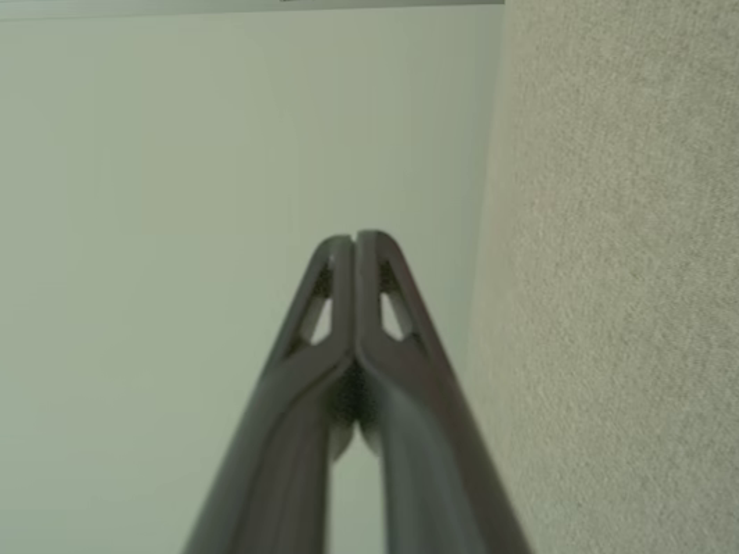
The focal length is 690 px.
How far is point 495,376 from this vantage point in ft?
1.457

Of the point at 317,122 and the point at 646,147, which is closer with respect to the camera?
the point at 646,147

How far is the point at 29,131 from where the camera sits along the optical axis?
2.357 ft

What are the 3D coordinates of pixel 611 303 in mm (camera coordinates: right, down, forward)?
(92, 10, 268)

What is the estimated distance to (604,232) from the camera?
10.53 inches

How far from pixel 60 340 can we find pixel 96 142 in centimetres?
29.2

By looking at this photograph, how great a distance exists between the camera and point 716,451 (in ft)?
0.702

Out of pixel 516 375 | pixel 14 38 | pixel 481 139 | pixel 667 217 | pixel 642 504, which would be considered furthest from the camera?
pixel 481 139

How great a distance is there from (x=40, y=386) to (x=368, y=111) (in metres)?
0.581

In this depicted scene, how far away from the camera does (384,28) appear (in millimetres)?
697

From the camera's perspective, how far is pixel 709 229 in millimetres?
205

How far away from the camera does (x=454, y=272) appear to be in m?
0.891

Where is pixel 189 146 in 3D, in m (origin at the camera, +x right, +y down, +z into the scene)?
(-0.201, -0.146, 0.753)

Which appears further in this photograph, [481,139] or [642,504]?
[481,139]

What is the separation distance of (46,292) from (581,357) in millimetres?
730

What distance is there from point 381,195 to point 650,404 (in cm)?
59.0

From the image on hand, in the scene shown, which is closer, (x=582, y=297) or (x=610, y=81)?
(x=610, y=81)

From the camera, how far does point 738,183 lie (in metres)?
0.191

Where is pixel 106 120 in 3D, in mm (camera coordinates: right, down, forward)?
(-286, -171, 724)

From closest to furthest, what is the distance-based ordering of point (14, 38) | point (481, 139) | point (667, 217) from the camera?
point (667, 217), point (14, 38), point (481, 139)

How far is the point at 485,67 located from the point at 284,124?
0.229 meters

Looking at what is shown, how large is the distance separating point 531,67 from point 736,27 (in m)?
0.161

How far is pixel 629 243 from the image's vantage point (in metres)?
0.251
